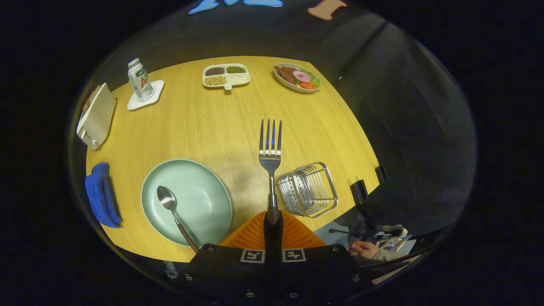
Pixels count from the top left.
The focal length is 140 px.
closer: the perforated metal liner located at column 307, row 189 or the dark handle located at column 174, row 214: the dark handle
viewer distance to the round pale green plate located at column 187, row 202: 0.22 m
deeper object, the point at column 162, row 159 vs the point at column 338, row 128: the point at column 338, row 128
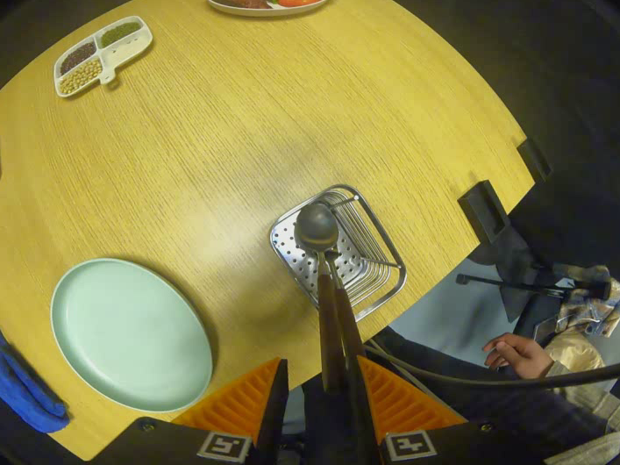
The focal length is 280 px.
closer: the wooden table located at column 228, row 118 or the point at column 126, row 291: the point at column 126, row 291
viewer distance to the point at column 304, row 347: 0.29 m
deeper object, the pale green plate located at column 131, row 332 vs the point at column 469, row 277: the point at column 469, row 277
